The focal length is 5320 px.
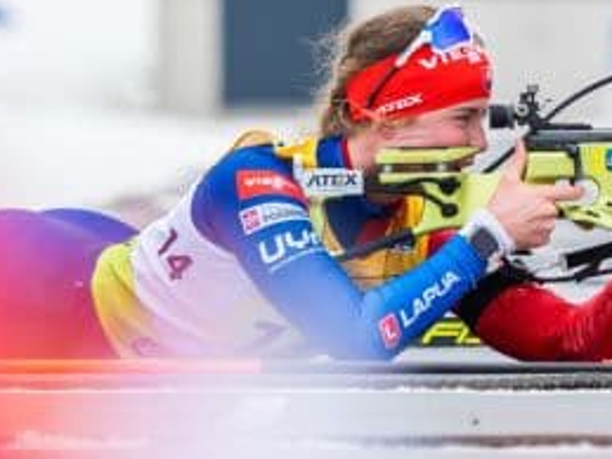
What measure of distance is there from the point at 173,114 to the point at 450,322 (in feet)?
109

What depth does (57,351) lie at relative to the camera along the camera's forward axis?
1033cm

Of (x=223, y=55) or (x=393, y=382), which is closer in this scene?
(x=393, y=382)

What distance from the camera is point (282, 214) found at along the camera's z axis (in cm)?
900

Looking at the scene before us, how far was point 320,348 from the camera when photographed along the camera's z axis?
9.15m

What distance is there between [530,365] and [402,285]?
1.26 ft

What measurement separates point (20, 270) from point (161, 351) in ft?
1.75

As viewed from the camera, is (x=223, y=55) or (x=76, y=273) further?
(x=223, y=55)

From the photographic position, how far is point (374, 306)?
896cm

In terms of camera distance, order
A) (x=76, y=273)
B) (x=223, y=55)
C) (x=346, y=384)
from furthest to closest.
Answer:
(x=223, y=55), (x=76, y=273), (x=346, y=384)

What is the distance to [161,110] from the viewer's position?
145 ft

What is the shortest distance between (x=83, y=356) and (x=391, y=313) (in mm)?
1458

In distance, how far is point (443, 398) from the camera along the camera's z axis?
8727mm

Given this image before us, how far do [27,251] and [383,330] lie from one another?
171 cm

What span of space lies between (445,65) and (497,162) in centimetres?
46

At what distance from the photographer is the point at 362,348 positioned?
8.96 m

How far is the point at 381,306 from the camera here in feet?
29.3

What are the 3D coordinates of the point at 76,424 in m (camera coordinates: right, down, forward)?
(-0.32, 0.27, 7.38)

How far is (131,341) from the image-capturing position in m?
10.2

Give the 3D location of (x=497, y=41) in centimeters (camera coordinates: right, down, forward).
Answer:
(159, -156, 4418)

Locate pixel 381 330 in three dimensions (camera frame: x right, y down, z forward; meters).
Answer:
(0.13, 0.17, 8.96)

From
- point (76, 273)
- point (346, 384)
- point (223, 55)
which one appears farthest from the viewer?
point (223, 55)
